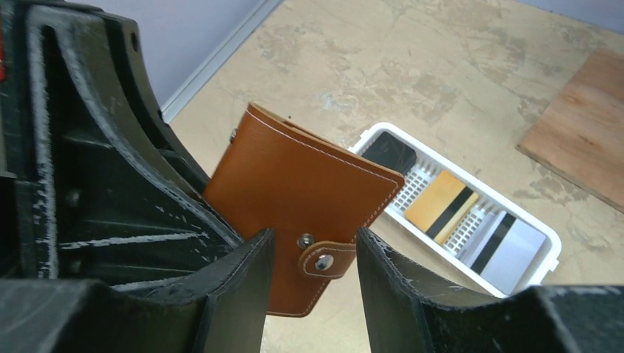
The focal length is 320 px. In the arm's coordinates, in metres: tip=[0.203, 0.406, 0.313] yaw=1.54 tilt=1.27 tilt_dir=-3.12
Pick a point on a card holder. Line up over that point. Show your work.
Card holder: at (302, 192)
Going straight down, the gripper lands at: (314, 238)
Offset right in the image ≈ -0.001 m
Offset up in the image ≈ 0.015 m
Image right, in the arm's axes = (cos(yaw), sin(yaw)) = (cos(1.54), sin(1.54)) = (0.031, 1.000)
Image up, in the arm's axes = (-sin(yaw), cos(yaw)) = (-1.000, 0.031)
Move = offset right × image right + offset up × image up = -0.001 × (0.031, 1.000) + 0.015 × (-1.000, 0.031) = (-0.015, -0.001) m
Goal = tip + move = (0.203, 0.406) + (-0.015, -0.001) = (0.188, 0.405) m
Length of the move = √((-0.015)² + (-0.001)²) = 0.015 m
Lined up to begin with (within 0.02 m)? 0.015 < 0.02, so yes
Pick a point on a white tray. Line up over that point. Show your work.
White tray: at (548, 254)
Going straight down, the gripper lands at: (314, 238)
Offset right in the image ≈ 0.227 m
Offset up in the image ≈ 0.041 m, after correcting for the viewing angle (in raw pixels, the point is below the landing spot)
Image right, in the arm's axes = (cos(yaw), sin(yaw)) = (cos(1.54), sin(1.54)) = (0.031, 1.000)
Image up, in the arm's axes = (-sin(yaw), cos(yaw)) = (-1.000, 0.031)
Move = offset right × image right + offset up × image up = 0.227 × (0.031, 1.000) + 0.041 × (-1.000, 0.031) = (-0.034, 0.228) m
Goal = tip + move = (0.203, 0.406) + (-0.034, 0.228) = (0.169, 0.634) m
Length of the move = √((-0.034)² + 0.228²) = 0.231 m
Lined up to begin with (within 0.02 m)? 0.231 ≥ 0.02, so no
